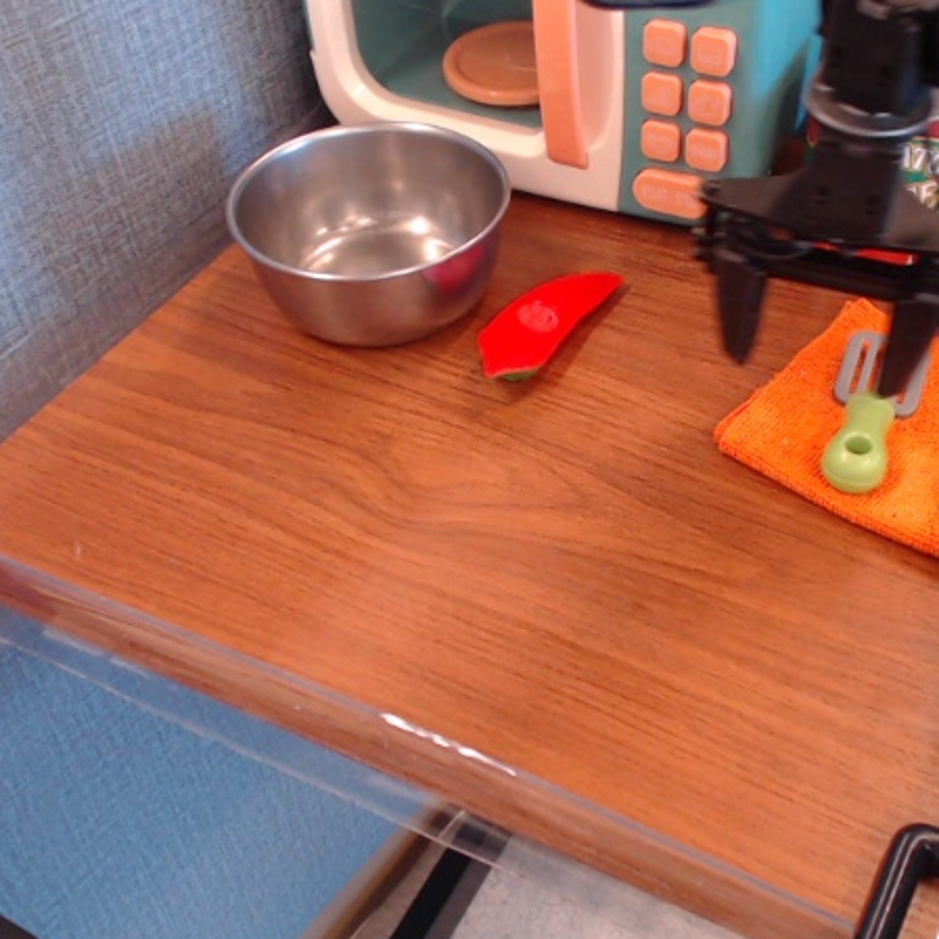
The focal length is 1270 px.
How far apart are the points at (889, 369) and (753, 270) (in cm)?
6.1
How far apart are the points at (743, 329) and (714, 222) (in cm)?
4.1
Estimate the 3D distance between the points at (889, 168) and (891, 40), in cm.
4.3
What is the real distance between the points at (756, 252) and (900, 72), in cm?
8.8
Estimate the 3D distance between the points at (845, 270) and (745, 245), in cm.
3.6
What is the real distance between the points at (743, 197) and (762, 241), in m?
0.020
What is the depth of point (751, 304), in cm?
45.6
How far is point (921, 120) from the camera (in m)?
0.389
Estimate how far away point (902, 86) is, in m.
0.379
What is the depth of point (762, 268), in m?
0.446
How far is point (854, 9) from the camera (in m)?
0.372
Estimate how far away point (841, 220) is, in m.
0.421
